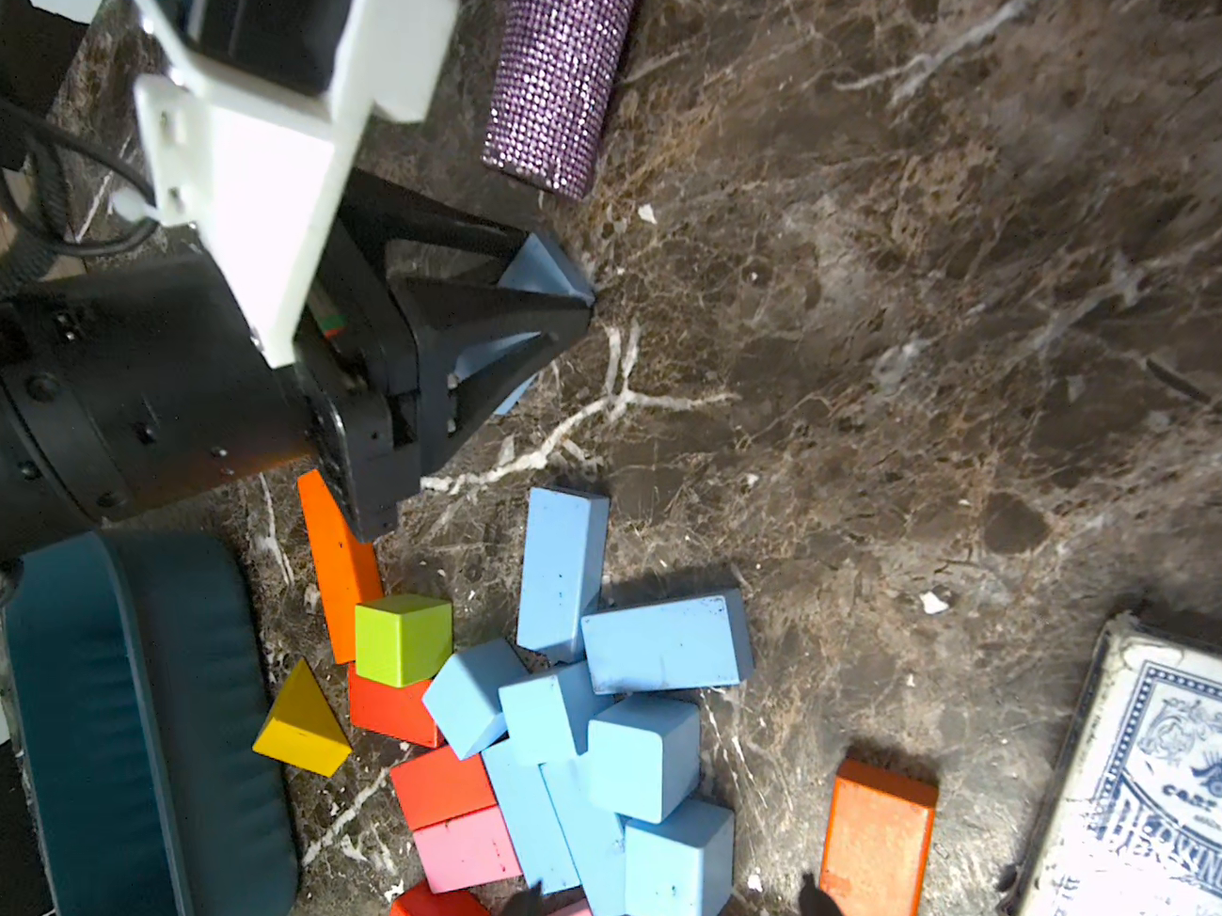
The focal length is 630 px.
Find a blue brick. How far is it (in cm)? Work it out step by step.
Position in the image: (643, 733)
Edge pixels: (587, 758), (699, 758)
Apparent span = 699 − 587 = 112 px
True span ≈ 4.0 cm
Distance = focal length × true span / apparent span = 630 × 4.0 / 112 = 22.5 cm
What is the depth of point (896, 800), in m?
0.189
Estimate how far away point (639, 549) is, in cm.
24.1
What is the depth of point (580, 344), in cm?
24.5
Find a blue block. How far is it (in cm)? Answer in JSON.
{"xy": [662, 646], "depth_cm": 22.3}
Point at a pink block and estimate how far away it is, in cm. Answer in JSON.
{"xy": [468, 854], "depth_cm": 28.0}
